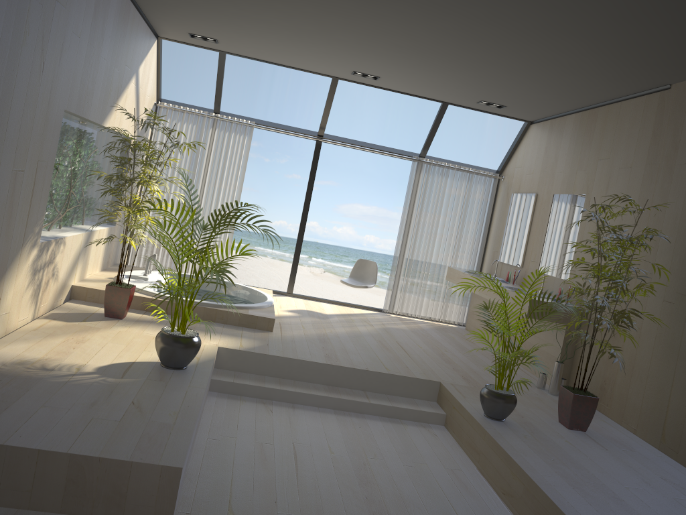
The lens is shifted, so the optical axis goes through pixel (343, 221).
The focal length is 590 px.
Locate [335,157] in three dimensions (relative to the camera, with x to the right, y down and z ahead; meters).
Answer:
(-0.21, -1.96, 17.97)

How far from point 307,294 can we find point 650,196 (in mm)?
13931

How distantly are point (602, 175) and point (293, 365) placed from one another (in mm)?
3352

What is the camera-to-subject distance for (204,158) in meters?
7.36

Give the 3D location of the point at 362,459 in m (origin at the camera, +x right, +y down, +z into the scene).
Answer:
(0.12, 1.48, 3.71)

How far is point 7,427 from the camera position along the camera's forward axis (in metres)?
2.64

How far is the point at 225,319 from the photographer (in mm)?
5436

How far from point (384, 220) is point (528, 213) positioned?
11.2 metres

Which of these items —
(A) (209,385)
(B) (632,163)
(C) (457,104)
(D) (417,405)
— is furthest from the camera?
(C) (457,104)

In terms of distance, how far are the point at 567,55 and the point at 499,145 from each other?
1337cm

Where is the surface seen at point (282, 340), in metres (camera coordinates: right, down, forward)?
(-0.53, 1.05, 5.23)

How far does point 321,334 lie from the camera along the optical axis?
5815mm

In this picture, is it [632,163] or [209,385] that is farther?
[632,163]

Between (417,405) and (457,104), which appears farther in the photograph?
(457,104)

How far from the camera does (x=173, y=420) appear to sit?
3.07 m

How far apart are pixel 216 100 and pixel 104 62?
2.41m

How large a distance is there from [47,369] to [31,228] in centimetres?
108

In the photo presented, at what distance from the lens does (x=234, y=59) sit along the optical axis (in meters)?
17.2

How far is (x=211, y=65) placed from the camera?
667 inches

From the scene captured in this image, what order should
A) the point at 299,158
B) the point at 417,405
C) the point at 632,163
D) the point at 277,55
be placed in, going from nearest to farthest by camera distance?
the point at 417,405 → the point at 632,163 → the point at 277,55 → the point at 299,158

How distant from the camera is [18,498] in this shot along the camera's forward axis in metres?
2.50

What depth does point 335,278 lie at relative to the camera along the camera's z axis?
1809 centimetres

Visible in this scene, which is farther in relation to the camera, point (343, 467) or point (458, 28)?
point (458, 28)
